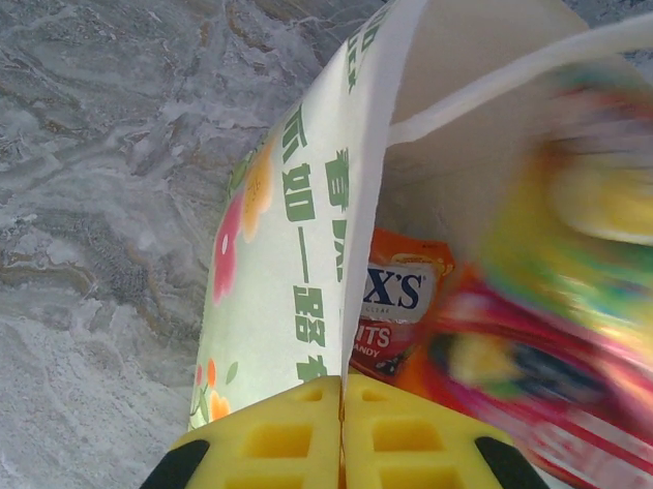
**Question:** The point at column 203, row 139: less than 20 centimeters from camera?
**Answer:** no

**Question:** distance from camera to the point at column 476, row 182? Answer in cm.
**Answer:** 25.2 centimeters

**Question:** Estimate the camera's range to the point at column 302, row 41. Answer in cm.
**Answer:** 38.6 centimeters

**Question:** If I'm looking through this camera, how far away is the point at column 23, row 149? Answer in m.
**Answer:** 0.276 meters

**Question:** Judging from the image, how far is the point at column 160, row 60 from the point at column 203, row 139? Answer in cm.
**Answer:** 7.0 centimeters

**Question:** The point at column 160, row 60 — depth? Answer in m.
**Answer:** 0.325 meters

